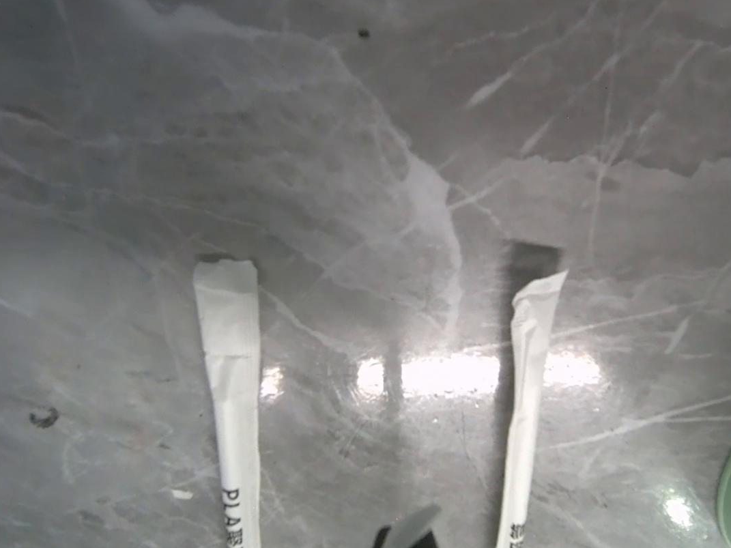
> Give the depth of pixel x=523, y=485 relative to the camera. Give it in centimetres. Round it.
14 centimeters.
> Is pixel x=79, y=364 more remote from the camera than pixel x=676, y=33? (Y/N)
Y.
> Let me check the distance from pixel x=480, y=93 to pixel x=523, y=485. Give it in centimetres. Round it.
11 centimeters.
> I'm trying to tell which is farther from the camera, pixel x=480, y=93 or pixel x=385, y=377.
Pixel x=385, y=377.
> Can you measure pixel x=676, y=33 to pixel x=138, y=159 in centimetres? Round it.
12 centimeters.
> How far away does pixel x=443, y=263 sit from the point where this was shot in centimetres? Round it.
12 centimeters.
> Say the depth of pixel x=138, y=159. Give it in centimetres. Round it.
11 centimeters.
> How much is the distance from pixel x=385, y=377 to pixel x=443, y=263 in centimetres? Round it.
4 centimeters.
